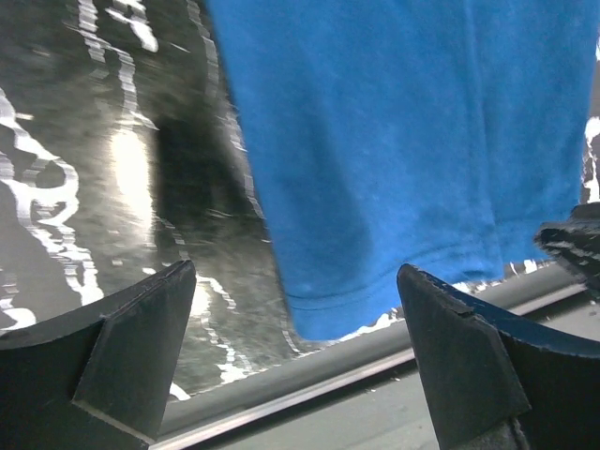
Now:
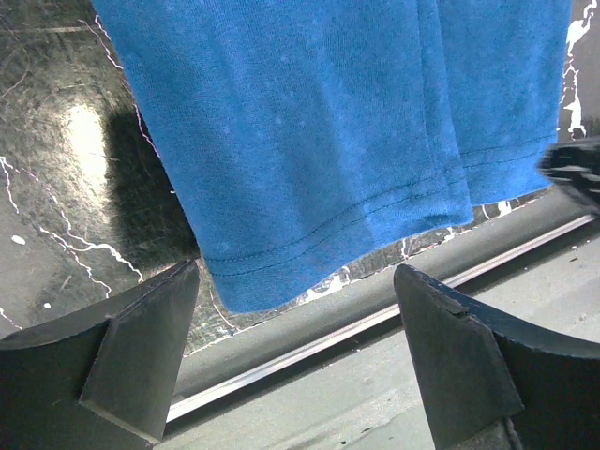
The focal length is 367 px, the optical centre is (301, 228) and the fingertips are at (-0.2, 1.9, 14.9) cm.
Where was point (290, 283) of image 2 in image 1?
[354, 319]
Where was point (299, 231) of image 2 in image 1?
[365, 279]
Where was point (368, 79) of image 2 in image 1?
[426, 165]
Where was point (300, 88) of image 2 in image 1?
[376, 172]
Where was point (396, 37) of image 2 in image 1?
[449, 133]
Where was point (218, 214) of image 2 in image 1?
[304, 262]
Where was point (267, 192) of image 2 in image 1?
[343, 248]
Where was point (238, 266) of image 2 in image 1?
[316, 304]
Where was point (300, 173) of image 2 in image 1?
[369, 234]
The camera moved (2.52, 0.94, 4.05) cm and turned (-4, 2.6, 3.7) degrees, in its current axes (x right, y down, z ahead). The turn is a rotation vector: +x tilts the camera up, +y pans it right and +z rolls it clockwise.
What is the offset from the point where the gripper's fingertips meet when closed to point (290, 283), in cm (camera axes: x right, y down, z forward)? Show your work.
Same point in image 1: (354, 319)
Lens distortion: small
Corrected for the turn = (354, 319) rotated by (4, -2.6, -3.7) degrees = (341, 289)
Disparity in x = 341 − 290 = 51 px
Pixels from centre = 341 − 301 = 40 px
Depth = (focal length × move right − pixels from centre × move ahead) / disparity = (367 × 2.52 − 40 × 4.05) / 51 = (924.84 − 162) / 51 = 762.84 / 51 = 15.0 cm
Right of the camera = (x − centre x) × depth / focal length = (290 − 301) × 15.0 / 367 = -0.4 cm
Down from the camera = (y − centre y) × depth / focal length = (283 − 228) × 15.0 / 367 = 2.2 cm
From the fingertips = (right, down, depth) − fingertips = (-0.4, 2.2, 15.0) − (-0.2, 1.9, 14.9) = (-0.2, 0.3, 0.1) cm
Would closing now pinch that exact spot? yes
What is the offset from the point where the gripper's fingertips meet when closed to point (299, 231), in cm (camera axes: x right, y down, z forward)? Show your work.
Same point in image 1: (365, 279)
Lens distortion: small
Corrected for the turn = (365, 279) rotated by (4, -2.6, -3.7) degrees = (350, 249)
Disparity in x = 350 − 299 = 51 px
Pixels from centre = 350 − 301 = 49 px
Depth = (focal length × move right − pixels from centre × move ahead) / disparity = (367 × 2.52 − 49 × 4.05) / 51 = (924.84 − 198.45) / 51 = 726.39 / 51 = 14.2 cm
Right of the camera = (x − centre x) × depth / focal length = (299 − 301) × 14.2 / 367 = -0.1 cm
Down from the camera = (y − centre y) × depth / focal length = (231 − 228) × 14.2 / 367 = 0.1 cm
From the fingertips = (right, down, depth) − fingertips = (-0.1, 0.1, 14.2) − (-0.2, 1.9, 14.9) = (0.1, -1.8, -0.7) cm
Would closing now pinch that exact spot? maybe
